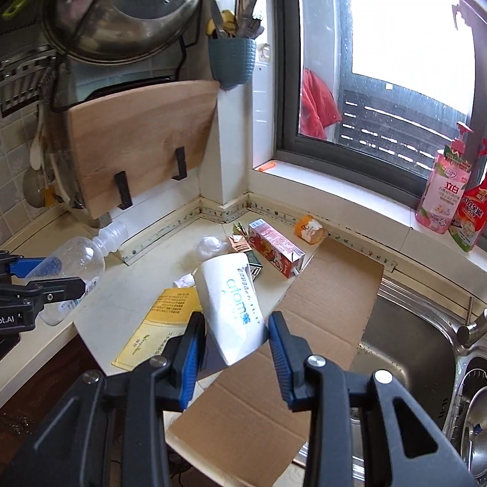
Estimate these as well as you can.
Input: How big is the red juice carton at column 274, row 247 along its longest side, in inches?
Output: 5.7 in.
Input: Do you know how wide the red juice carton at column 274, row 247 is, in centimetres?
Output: 6.1 cm.
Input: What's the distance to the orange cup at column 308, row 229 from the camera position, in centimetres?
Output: 50.2 cm.
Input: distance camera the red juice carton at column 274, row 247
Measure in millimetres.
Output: 445 mm.
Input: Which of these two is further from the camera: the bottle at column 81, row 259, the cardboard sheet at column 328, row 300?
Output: The cardboard sheet.
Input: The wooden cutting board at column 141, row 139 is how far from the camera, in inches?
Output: 13.3 in.
